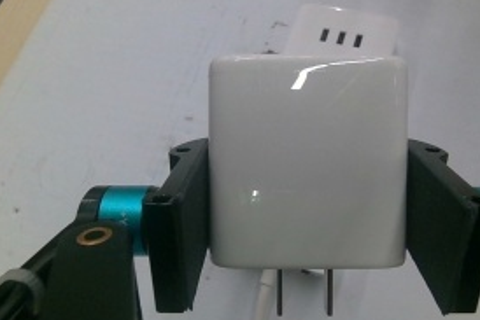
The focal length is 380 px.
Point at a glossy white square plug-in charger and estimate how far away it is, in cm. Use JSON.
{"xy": [309, 111], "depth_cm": 9.5}
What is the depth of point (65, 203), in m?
0.330
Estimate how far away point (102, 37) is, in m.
0.387
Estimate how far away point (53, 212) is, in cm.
32.9
